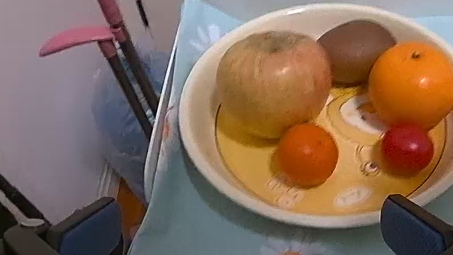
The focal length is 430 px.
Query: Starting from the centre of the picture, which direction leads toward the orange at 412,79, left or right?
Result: Right
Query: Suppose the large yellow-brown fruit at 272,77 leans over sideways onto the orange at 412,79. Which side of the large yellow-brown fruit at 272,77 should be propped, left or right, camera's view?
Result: Right
